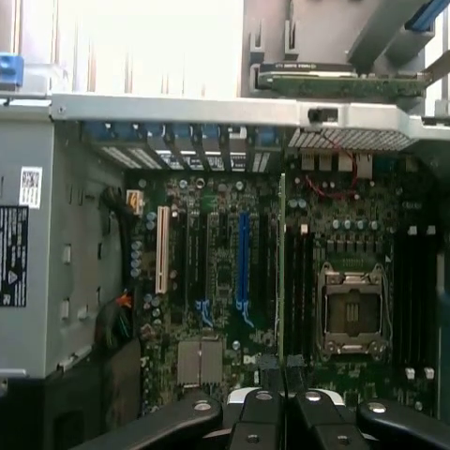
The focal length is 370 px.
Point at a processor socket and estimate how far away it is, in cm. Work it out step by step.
Location: (351, 311)
Edges: (352, 272), (352, 352)
Apparent span = 352 - 272 = 80 px
True span: about 8.4 cm
Depth = focal length * true span / apparent span = 370 * 8.4 / 80 = 38.9 cm
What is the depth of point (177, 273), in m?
0.377
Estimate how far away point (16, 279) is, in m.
0.230
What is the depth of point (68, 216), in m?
0.260
